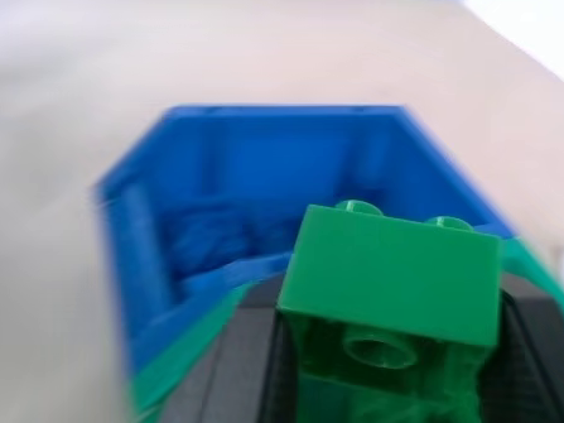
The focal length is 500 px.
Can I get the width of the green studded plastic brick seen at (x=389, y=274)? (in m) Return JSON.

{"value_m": 0.032}

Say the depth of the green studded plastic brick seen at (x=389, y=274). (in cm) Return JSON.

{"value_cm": 7.6}

